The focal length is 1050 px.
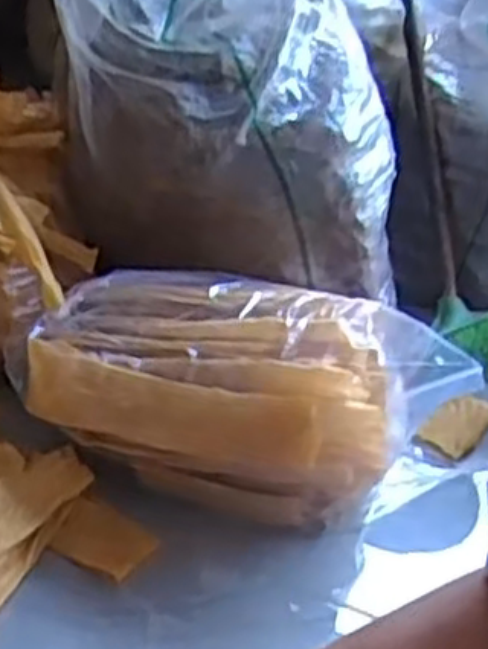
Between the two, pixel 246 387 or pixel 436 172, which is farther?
pixel 436 172

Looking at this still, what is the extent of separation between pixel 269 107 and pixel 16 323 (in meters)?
0.366

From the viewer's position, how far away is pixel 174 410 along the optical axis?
3.383 feet

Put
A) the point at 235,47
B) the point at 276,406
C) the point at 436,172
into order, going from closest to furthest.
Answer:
the point at 276,406 → the point at 235,47 → the point at 436,172

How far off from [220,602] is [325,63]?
617mm

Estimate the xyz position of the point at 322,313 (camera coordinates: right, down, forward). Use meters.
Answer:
(0.078, -0.011, 1.065)

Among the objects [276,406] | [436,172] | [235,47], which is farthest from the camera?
[436,172]

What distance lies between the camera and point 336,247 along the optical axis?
1.241m

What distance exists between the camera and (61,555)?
40.30 inches

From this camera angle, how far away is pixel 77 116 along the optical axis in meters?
1.210

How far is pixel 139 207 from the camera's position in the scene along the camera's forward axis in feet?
3.910

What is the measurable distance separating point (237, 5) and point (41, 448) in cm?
55.3

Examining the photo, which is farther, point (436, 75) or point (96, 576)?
point (436, 75)

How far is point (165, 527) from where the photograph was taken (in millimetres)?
1075

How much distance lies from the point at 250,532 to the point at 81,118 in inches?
20.12

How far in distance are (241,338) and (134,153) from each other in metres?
0.269

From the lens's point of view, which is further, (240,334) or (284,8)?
(284,8)

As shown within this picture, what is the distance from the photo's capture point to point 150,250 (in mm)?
1211

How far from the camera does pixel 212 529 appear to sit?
1.079m

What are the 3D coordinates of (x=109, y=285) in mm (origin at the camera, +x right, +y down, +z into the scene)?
(-148, -43, 1136)

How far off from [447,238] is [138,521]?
662 millimetres

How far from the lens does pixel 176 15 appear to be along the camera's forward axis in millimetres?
1212

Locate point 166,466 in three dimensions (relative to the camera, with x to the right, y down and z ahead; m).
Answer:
(-0.078, 0.144, 1.047)
